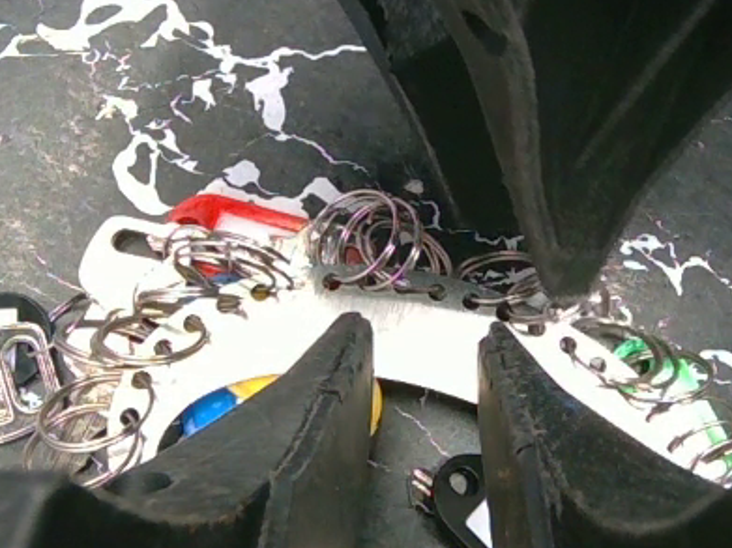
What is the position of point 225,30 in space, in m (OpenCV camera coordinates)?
(-0.037, -0.065, 0.218)

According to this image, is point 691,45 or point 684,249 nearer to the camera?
point 691,45

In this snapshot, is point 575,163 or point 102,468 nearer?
point 575,163

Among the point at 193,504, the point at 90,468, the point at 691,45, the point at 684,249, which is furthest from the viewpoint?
the point at 684,249

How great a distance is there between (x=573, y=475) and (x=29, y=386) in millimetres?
147

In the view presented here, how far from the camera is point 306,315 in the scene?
0.19 metres

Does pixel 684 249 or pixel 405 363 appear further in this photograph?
pixel 684 249

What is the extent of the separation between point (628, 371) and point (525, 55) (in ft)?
0.33

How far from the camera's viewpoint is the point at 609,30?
13.2 cm

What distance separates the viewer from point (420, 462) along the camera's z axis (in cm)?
18.7

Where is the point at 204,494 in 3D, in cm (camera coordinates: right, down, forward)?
(-1.3, 1.8, 7.0)

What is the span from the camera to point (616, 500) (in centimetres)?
6.5

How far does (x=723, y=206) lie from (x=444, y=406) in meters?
0.10

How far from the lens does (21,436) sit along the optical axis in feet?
0.60

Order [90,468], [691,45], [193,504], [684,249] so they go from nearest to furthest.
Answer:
1. [193,504]
2. [691,45]
3. [90,468]
4. [684,249]

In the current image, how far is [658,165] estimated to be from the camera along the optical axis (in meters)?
0.16

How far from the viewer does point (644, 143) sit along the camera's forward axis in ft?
0.51

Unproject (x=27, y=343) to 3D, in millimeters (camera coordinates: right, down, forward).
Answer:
(-75, 15, 188)

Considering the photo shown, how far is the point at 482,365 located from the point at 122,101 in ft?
0.41

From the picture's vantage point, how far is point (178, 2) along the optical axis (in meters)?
0.22

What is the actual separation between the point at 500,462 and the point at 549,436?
21mm

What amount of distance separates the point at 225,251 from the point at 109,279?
2.7cm

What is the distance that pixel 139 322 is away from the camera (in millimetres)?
188
